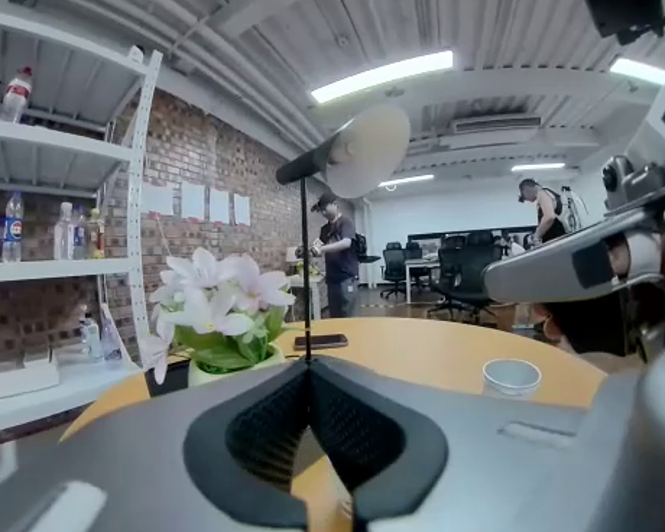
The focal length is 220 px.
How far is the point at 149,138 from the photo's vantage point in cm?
102.2

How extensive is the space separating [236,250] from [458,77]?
300.3cm

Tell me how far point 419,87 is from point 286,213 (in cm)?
217.3

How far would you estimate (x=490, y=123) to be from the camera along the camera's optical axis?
2417 mm

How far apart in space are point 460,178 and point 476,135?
6.076 feet

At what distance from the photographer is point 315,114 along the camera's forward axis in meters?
2.409

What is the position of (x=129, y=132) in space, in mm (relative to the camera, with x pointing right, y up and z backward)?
(-861, 579, -599)

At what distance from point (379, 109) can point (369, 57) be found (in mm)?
2379

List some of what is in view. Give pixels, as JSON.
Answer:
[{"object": "cup", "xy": [512, 376]}]

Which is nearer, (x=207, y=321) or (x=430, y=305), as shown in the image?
(x=207, y=321)

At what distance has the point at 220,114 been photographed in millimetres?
1603

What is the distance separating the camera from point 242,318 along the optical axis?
16.0 centimetres

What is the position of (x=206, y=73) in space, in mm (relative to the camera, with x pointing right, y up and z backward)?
(-950, 1528, -1166)

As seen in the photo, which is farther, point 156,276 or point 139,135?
point 156,276

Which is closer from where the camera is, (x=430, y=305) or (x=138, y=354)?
(x=138, y=354)

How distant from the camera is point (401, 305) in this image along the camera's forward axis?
3727 millimetres

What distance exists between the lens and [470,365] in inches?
16.44

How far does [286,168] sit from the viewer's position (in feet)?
1.419
